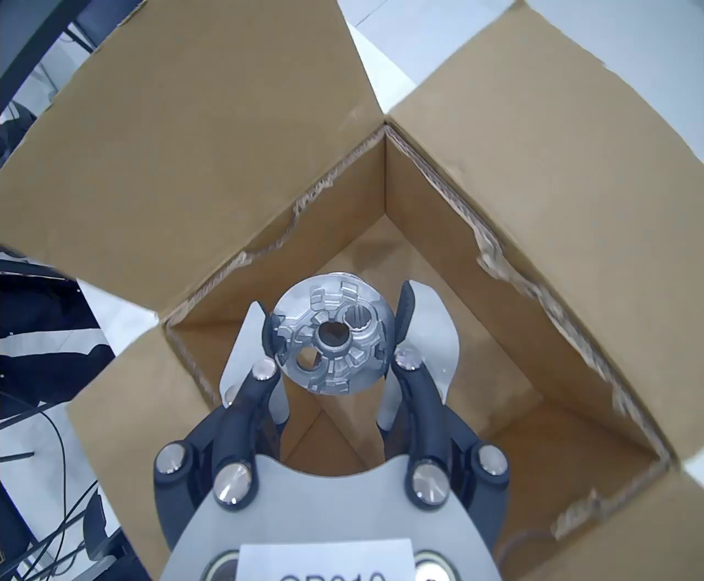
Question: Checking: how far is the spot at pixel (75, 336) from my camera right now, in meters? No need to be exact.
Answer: Approximately 1.08 m.

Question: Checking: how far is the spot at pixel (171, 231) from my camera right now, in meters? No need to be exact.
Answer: Approximately 0.18 m.

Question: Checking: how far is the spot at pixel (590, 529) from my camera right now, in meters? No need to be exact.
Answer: Approximately 0.15 m.

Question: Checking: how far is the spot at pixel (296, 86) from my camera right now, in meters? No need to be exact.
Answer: Approximately 0.16 m.

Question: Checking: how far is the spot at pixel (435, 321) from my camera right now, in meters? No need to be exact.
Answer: Approximately 0.09 m.

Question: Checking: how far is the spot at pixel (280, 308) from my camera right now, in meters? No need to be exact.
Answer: Approximately 0.12 m.

